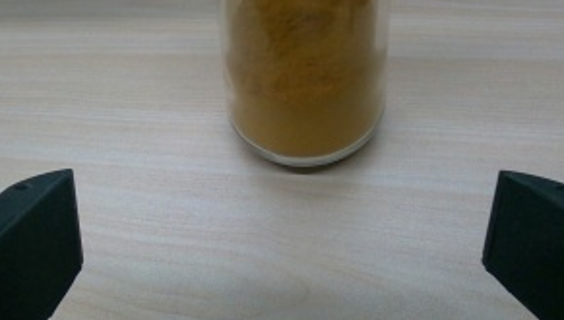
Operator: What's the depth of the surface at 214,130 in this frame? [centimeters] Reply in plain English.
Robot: Along the camera's viewing axis, the surface at 214,130 is 18.0 cm out.
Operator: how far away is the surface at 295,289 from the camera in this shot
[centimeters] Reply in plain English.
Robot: From where the picture was taken, the surface at 295,289 is about 13.6 cm away.
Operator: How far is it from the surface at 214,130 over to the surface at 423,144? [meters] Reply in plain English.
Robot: Straight-line distance, the surface at 214,130 to the surface at 423,144: 0.085 m.
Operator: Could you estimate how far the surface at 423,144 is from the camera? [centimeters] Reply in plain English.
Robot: The surface at 423,144 lies at roughly 17.0 cm from the camera.
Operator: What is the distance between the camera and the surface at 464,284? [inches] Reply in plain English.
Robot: The surface at 464,284 appears at a camera distance of 5.3 in.
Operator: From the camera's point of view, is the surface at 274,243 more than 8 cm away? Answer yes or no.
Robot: Yes
